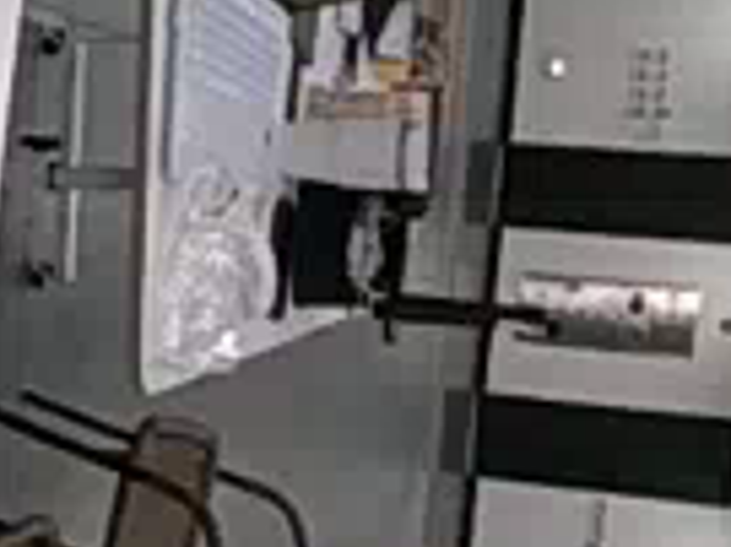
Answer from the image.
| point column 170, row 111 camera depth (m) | 1.15 |
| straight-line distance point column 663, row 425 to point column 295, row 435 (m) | 5.87 |
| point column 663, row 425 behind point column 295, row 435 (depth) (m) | 5.09 |
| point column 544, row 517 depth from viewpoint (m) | 10.35 |
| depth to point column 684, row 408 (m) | 10.14 |
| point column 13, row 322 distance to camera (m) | 2.30 |
